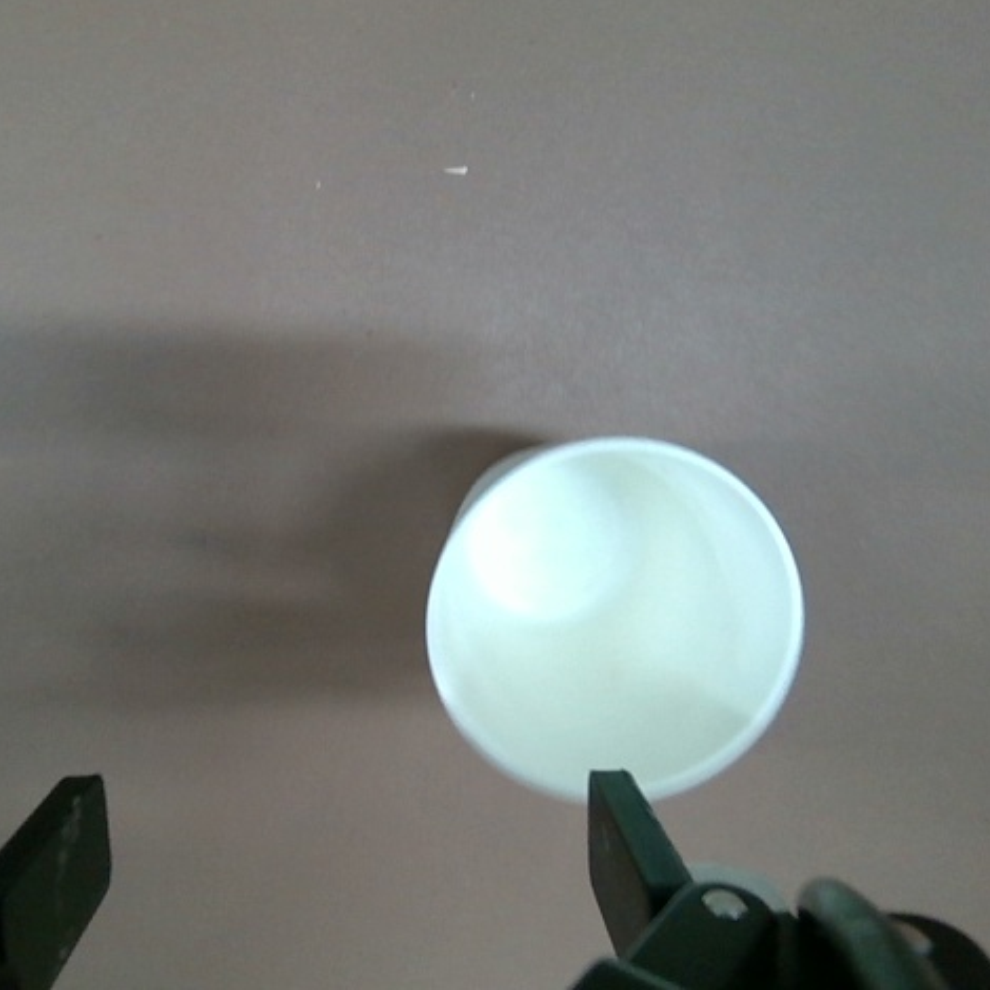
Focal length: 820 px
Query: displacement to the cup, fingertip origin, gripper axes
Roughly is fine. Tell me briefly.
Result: Go 0.07 m right, 0.01 m up and 0.07 m forward.
